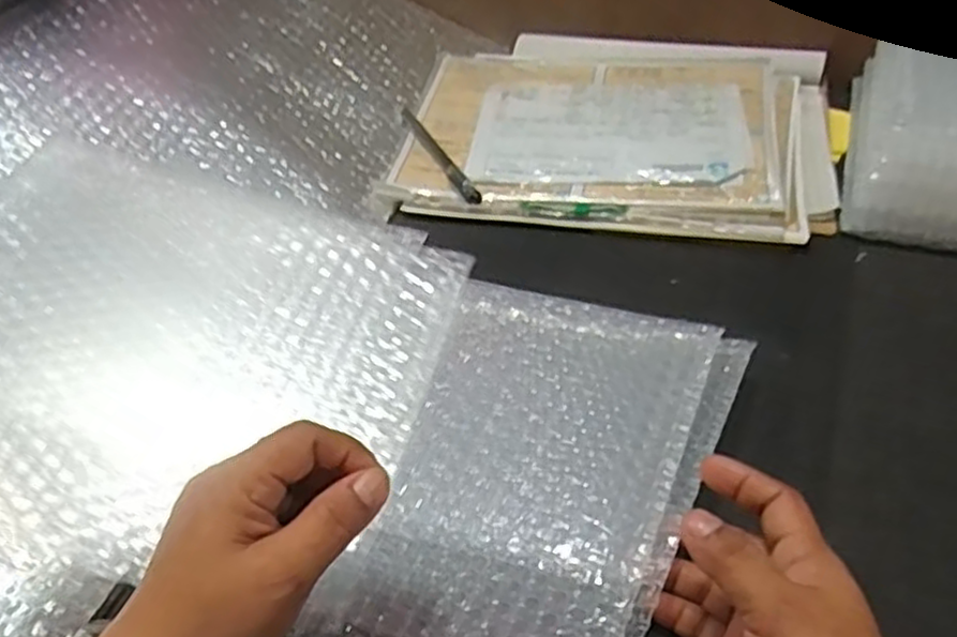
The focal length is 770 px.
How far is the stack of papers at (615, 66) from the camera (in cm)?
63.3
